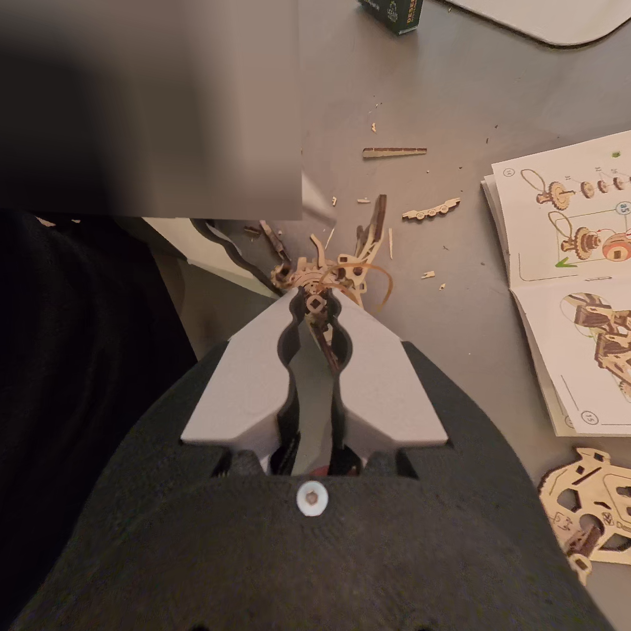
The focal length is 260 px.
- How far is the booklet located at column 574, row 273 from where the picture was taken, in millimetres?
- 162 millimetres
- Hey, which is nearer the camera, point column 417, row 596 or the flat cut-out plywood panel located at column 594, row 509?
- point column 417, row 596
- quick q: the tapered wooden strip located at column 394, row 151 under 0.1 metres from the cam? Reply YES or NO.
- NO
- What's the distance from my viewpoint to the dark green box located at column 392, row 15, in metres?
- 0.26 metres
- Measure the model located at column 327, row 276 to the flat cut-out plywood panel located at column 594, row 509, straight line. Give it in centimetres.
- 18 centimetres
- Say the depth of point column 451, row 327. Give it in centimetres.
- 18 centimetres
